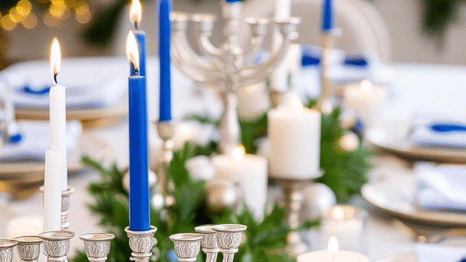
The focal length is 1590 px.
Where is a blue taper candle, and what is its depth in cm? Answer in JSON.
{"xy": [136, 144], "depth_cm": 112.0}
